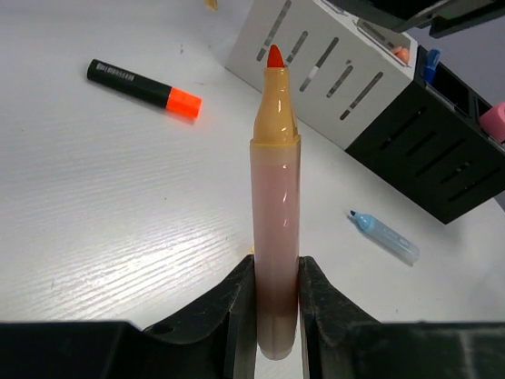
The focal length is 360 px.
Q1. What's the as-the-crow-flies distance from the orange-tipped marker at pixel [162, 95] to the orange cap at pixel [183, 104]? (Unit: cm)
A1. approx 2.1 cm

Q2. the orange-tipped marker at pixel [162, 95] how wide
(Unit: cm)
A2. 2.2 cm

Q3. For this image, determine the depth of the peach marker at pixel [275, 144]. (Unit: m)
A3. The camera is 0.099 m from the peach marker at pixel [275, 144].

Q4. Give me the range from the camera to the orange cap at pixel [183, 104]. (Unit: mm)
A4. That's 355 mm.

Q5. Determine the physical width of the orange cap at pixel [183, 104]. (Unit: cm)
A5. 3.2 cm wide.

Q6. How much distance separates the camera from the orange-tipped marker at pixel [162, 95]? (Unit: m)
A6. Estimated at 0.346 m.

